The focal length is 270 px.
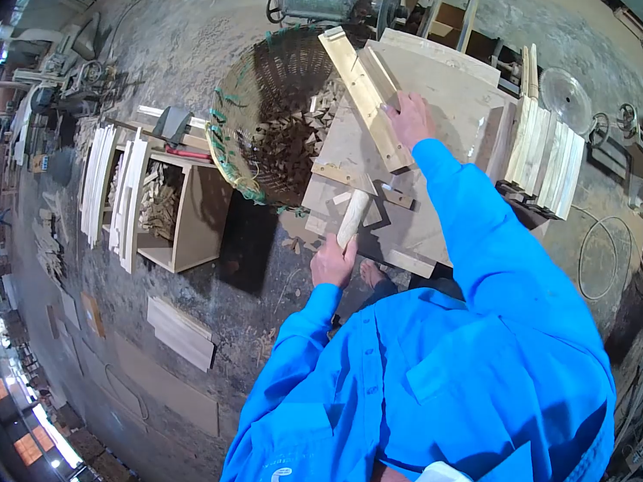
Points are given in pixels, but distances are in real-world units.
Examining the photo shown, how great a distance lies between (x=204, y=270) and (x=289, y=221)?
734mm

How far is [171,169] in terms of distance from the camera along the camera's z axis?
1.494 m

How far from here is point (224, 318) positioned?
1.755 meters

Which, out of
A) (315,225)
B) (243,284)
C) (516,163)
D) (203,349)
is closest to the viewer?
(516,163)

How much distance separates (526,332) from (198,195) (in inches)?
51.75

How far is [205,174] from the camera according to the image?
3.952ft

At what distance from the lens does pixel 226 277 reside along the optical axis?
1687 mm

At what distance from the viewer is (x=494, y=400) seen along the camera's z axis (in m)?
0.159

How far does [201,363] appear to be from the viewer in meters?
1.872

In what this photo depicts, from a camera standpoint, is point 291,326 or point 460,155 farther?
point 460,155

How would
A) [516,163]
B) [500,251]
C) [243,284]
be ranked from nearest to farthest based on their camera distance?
[500,251] → [516,163] → [243,284]

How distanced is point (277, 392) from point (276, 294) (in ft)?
4.274

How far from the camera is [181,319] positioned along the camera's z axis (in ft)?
6.087

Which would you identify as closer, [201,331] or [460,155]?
[460,155]

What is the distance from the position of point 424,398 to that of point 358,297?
128.2cm

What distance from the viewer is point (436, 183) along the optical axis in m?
0.432

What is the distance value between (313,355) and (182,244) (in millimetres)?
1002

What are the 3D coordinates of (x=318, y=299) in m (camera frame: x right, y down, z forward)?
(-0.006, 0.121, 0.548)

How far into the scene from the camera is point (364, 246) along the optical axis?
64.8cm

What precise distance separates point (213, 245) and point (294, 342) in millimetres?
1145

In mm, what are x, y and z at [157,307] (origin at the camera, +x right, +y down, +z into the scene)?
(-1407, 561, 1912)

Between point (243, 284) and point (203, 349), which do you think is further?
point (203, 349)

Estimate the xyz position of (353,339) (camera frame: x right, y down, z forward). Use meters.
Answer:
(0.048, 0.156, 0.400)
